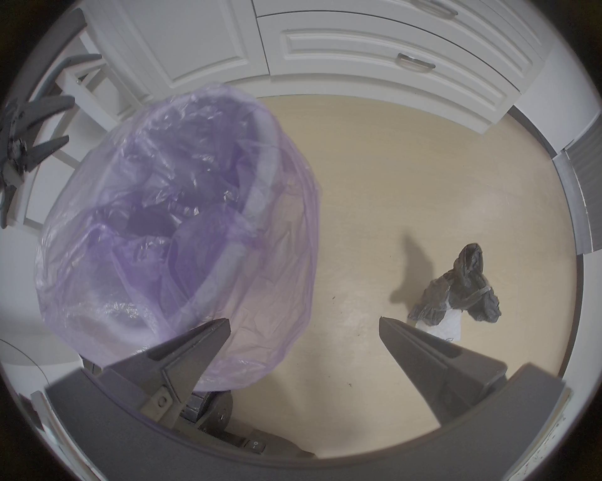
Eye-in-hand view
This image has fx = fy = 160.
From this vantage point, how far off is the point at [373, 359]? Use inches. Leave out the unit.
10.0

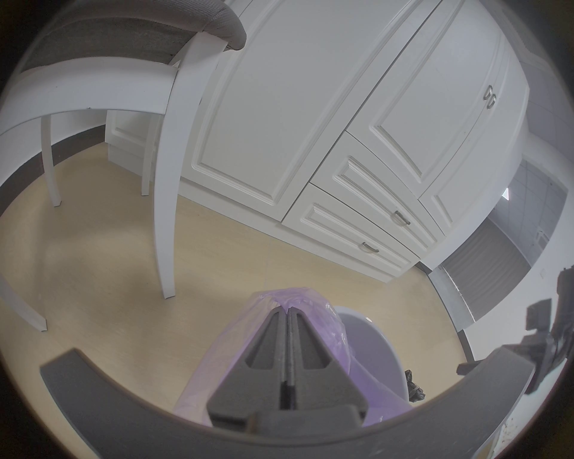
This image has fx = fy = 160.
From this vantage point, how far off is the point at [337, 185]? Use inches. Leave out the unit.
18.2

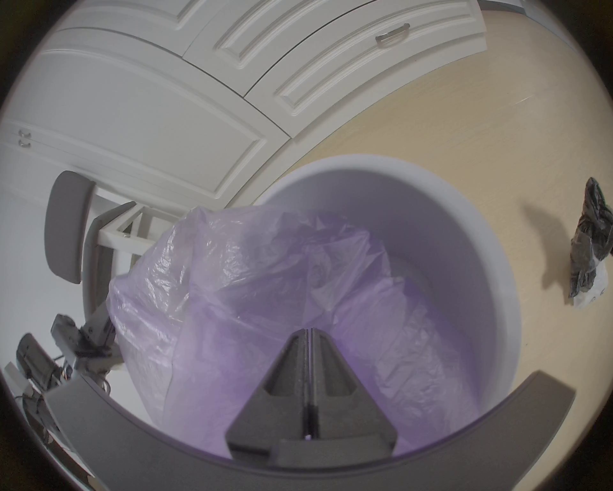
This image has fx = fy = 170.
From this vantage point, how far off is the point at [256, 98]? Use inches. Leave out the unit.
12.3

